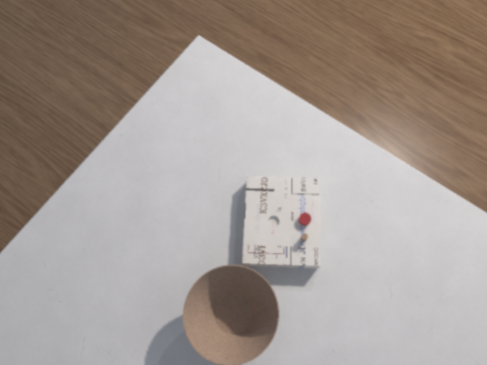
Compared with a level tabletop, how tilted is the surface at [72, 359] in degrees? 0 deg
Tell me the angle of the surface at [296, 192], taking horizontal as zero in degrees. 0 deg
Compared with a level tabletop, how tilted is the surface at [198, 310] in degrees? 59 deg
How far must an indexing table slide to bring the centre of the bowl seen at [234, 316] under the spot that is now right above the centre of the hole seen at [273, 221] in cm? 13 centimetres
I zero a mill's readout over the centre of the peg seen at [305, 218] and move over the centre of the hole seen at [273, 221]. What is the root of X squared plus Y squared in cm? 4 centimetres
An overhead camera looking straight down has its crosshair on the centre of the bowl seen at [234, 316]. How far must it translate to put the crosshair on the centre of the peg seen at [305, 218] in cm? 15 centimetres
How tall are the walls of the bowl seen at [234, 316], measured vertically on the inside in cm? 5 centimetres
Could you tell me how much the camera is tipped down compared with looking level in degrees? 72 deg
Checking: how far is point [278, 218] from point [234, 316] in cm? 14 centimetres
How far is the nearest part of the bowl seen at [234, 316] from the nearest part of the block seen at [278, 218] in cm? 2 centimetres
